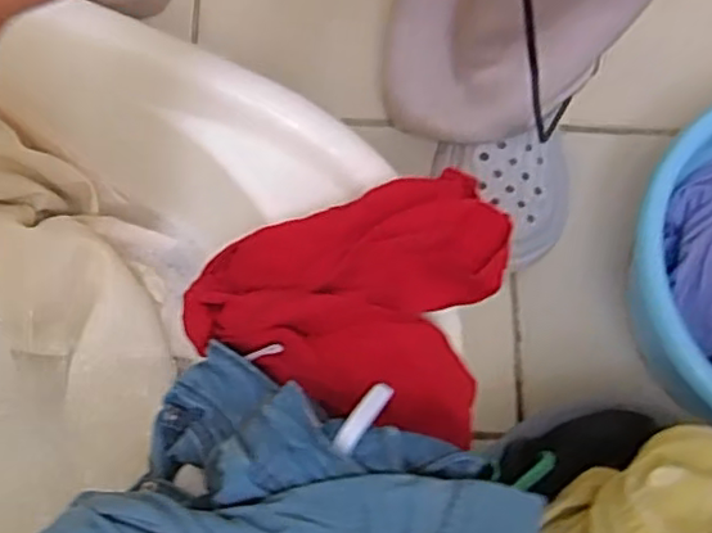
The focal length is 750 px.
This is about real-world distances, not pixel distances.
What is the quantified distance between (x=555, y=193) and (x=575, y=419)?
0.734 feet

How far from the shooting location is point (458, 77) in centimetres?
70.7

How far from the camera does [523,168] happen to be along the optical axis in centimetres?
70.1

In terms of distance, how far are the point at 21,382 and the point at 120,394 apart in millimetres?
82

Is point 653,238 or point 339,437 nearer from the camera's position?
point 339,437

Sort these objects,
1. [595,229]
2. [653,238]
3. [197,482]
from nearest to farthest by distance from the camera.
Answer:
[197,482], [653,238], [595,229]

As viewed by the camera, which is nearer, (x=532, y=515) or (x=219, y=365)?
(x=532, y=515)

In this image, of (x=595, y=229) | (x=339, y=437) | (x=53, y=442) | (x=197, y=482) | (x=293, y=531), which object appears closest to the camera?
(x=293, y=531)

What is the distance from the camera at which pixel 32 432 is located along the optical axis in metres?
0.526

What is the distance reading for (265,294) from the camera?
1.493 ft

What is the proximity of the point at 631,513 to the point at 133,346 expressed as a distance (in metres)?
0.341

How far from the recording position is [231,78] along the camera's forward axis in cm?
49.9

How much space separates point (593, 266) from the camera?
2.512 ft

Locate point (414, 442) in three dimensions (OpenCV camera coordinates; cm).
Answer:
(2.5, 8.1, 34.4)

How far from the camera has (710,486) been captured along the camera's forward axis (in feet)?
1.380

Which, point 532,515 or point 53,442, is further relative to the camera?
point 53,442

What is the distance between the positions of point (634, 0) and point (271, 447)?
1.460 feet

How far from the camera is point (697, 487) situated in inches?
16.54

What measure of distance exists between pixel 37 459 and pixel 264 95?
30.5 cm

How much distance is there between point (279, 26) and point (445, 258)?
0.447 metres

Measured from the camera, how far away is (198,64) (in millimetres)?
501

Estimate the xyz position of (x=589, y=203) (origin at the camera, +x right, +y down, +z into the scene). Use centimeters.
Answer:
(21.3, -5.2, 79.3)

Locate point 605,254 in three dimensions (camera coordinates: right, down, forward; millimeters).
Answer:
(226, -4, 774)
